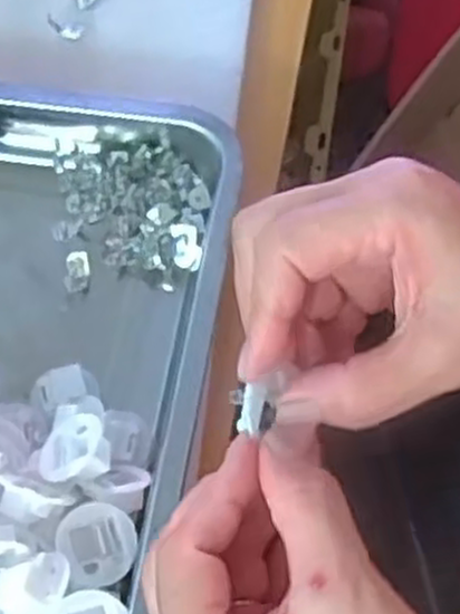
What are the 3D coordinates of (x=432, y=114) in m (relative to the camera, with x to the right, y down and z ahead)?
(0.187, -0.175, 0.804)

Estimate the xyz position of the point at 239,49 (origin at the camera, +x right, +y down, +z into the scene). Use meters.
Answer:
(0.006, -0.158, 0.549)

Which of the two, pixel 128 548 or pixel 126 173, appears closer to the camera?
pixel 128 548

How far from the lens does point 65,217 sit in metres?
0.487

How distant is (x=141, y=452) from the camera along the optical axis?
406mm

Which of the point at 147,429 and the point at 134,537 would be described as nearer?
the point at 134,537

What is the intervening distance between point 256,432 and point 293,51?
0.374 m

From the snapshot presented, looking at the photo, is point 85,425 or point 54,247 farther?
point 54,247

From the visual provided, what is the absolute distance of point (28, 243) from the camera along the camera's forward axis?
47.7cm

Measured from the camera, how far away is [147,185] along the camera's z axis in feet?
1.592

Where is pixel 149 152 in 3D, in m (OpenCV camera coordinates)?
(-0.045, -0.085, 0.484)

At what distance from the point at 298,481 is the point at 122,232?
9.88 inches

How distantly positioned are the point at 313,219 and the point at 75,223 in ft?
0.804

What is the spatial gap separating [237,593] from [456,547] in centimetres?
20.0

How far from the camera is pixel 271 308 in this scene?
0.269 meters

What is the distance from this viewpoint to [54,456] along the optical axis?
1.250ft

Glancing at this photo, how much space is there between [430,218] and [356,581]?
111 millimetres

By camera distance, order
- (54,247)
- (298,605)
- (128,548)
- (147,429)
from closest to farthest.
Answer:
(298,605), (128,548), (147,429), (54,247)

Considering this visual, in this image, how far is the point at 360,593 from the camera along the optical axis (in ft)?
0.771

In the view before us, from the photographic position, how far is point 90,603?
0.326 m

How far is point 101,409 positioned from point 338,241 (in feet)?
0.619

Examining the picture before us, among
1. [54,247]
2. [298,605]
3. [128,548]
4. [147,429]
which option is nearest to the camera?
[298,605]

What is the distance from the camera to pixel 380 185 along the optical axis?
0.269m
